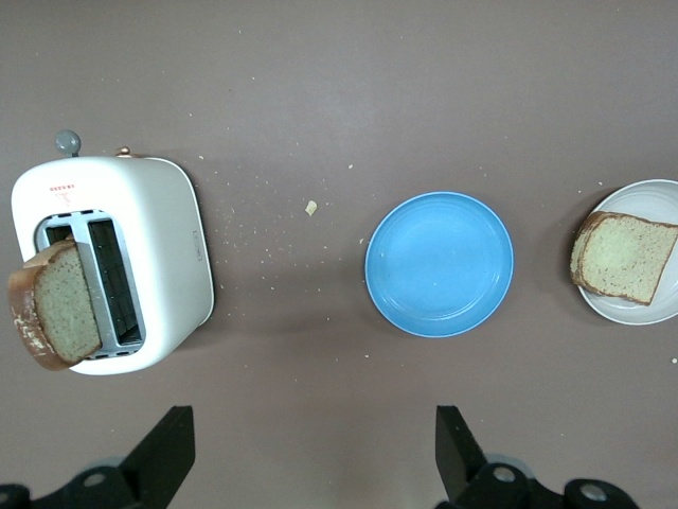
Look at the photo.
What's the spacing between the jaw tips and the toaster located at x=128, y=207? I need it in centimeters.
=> 32 cm
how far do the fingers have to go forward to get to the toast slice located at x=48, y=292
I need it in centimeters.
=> 19 cm
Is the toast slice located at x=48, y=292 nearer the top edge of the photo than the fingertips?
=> yes
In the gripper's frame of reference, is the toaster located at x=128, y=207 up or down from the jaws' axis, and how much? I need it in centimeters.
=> up: 9 cm
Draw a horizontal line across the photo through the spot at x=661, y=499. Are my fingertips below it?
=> no
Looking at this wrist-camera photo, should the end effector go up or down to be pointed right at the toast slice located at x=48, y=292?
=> up
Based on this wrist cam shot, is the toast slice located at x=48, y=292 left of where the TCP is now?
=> yes
